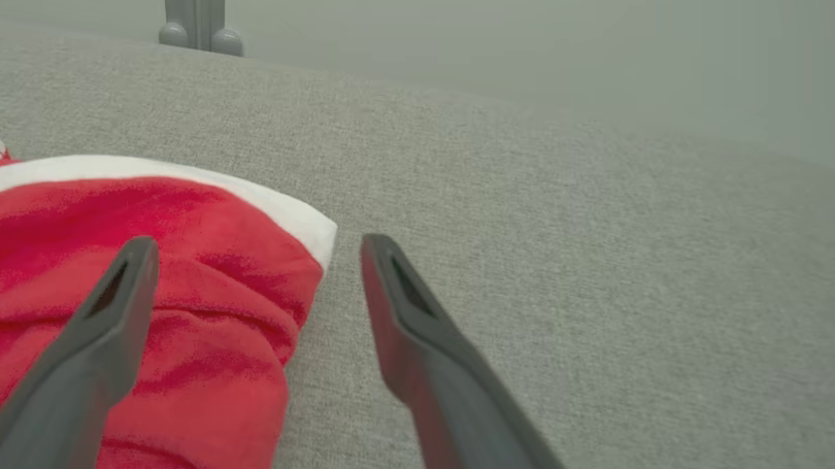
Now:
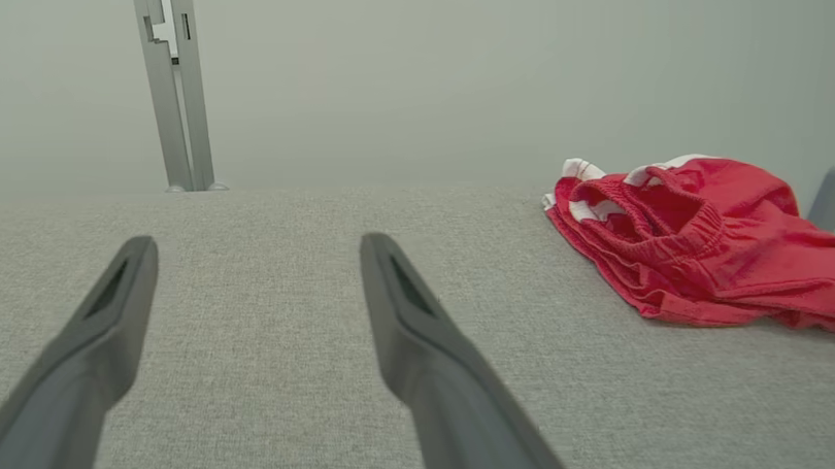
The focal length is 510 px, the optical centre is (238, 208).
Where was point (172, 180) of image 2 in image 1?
[170, 11]
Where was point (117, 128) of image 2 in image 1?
out of view
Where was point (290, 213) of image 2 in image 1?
[307, 122]
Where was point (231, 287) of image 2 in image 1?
hidden
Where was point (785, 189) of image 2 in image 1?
out of view
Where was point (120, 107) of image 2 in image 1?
out of view
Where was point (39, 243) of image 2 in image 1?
out of view
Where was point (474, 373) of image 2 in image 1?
on the gripper
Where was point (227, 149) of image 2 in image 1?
out of view
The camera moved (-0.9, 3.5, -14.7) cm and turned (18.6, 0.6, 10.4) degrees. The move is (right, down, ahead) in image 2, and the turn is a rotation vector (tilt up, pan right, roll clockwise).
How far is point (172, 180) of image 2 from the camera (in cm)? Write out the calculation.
In image 1: (170, 11)
Lens distortion: small
Corrected for the turn = (170, 11) rotated by (-18.6, -0.6, -10.4) degrees = (151, 199)
Shift in x = 151 - 172 = -21 px
Pixels from centre = 151 - 238 = -87 px
Depth = (focal length * move right - pixels from centre * move ahead) / shift = (510 * (-0.9) - (-87) * (-14.7)) / (-21) = (-459 - 1278.9) / (-21) = -1737.9 / (-21) = 82.8 cm
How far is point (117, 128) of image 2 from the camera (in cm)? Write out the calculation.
In image 1: out of view, so can't triangulate
Estimated depth ~ 79.9 cm
